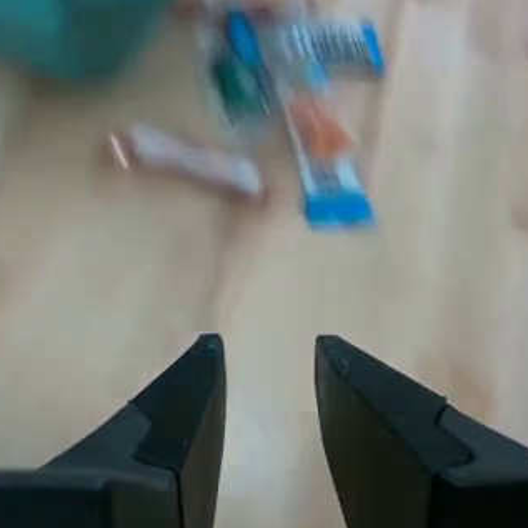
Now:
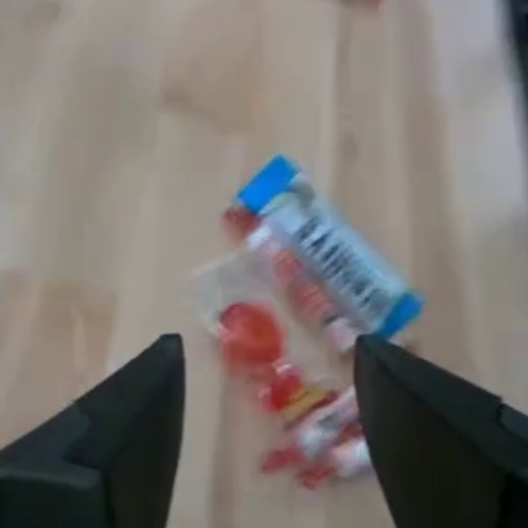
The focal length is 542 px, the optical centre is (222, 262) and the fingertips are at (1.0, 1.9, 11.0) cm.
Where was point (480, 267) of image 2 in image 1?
out of view
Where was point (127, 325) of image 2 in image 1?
[504, 404]
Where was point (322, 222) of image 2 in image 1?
out of view
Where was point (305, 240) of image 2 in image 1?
out of view
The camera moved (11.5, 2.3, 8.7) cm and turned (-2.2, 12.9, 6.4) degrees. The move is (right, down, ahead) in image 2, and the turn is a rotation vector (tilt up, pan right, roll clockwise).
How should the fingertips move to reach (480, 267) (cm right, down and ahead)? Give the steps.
In image 1: out of view, so can't triangulate
Estimated depth ~ 27.8 cm
Right of the camera = (x - centre x) * depth / focal length = (480 - 222) * 27.8 / 542 = 13.2 cm
Down from the camera = (y - centre y) * depth / focal length = (267 - 262) * 27.8 / 542 = 0.3 cm
From the fingertips = (right, down, depth) - fingertips = (13.2, 0.3, 27.8) - (1.0, 1.9, 11.0) = (12.2, -1.6, 16.8) cm
Between the fingers? no
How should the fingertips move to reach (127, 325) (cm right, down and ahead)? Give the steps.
In image 1: (504, 404)
Lens distortion: small
With the camera's turn undone = (504, 404) rotated by (2.2, -12.9, -6.4) degrees = (373, 348)
Disparity in x = 373 - 127 = 246 px
Pixels from centre = 373 - 222 = 151 px
Depth = (focal length * move right - pixels from centre * move ahead) / disparity = (542 * 11.5 - 151 * 8.7) / 246 = (6233 - 1313.7) / 246 = 4919.3 / 246 = 20.0 cm
Right of the camera = (x - centre x) * depth / focal length = (127 - 222) * 20.0 / 542 = -3.5 cm
Down from the camera = (y - centre y) * depth / focal length = (325 - 262) * 20.0 / 542 = 2.3 cm
From the fingertips = (right, down, depth) - fingertips = (-3.5, 2.3, 20.0) - (1.0, 1.9, 11.0) = (-4.5, 0.4, 9.0) cm
Between the fingers? no
